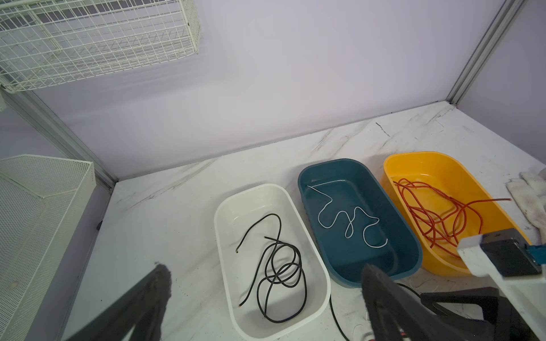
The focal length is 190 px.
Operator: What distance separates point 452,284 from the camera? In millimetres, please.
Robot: 337 mm from the camera.
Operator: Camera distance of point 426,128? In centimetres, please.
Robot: Somewhere near 59 cm.
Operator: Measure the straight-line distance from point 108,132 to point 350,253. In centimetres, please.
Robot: Looks like 65 cm.
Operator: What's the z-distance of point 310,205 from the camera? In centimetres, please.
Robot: It's roughly 46 cm from the lens.
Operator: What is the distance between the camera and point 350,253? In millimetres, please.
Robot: Close to 381 mm.
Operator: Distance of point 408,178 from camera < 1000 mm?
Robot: yes
